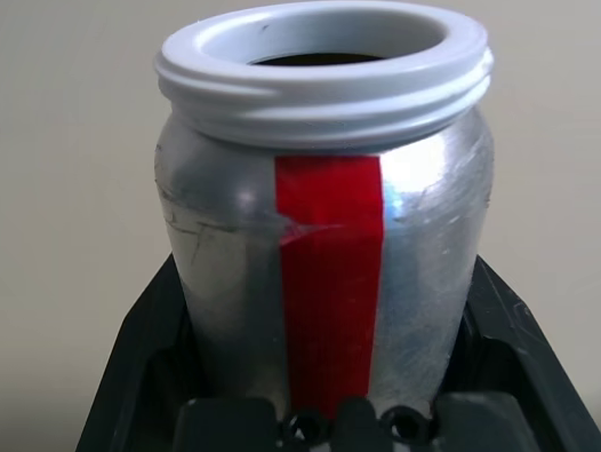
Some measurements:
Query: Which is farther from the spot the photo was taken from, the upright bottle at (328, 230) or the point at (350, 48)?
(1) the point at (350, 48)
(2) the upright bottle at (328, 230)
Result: 1
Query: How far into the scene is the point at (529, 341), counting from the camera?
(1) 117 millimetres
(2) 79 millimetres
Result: 2
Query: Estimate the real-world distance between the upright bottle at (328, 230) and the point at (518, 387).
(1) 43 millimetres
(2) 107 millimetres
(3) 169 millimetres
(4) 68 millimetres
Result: 1
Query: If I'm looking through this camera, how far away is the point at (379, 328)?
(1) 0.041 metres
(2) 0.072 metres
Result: 2
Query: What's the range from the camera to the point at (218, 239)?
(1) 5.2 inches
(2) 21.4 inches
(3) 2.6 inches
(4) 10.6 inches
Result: 3
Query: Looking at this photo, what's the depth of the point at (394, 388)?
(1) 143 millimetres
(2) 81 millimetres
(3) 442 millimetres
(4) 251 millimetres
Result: 2
